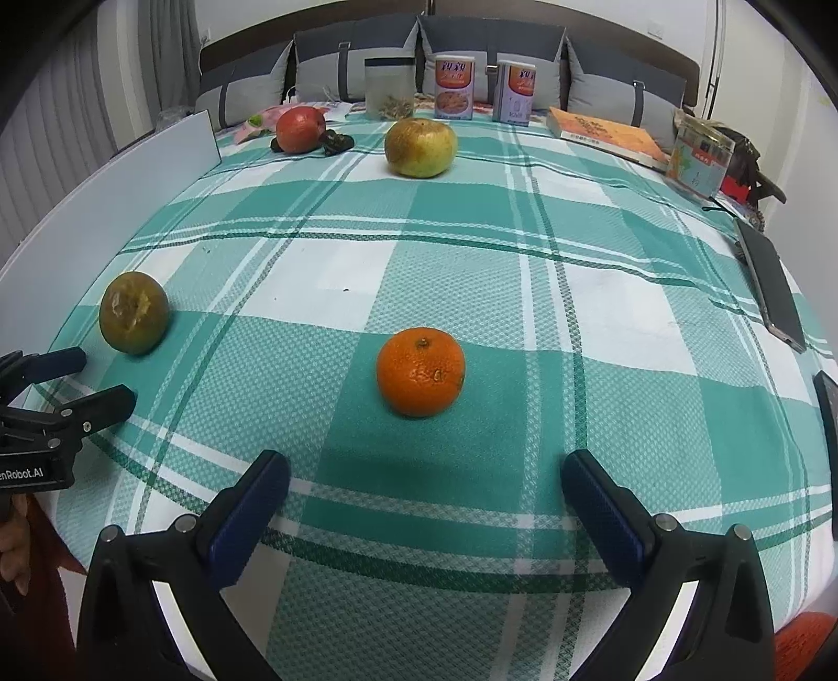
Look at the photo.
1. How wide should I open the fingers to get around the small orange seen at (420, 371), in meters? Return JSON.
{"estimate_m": 0.031}
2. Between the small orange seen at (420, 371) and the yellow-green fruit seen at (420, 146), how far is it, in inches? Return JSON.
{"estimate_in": 8.3}
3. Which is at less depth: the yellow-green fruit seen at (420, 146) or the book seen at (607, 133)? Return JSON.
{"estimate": "yellow-green fruit"}
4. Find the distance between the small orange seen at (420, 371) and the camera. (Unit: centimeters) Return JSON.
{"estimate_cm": 10.6}
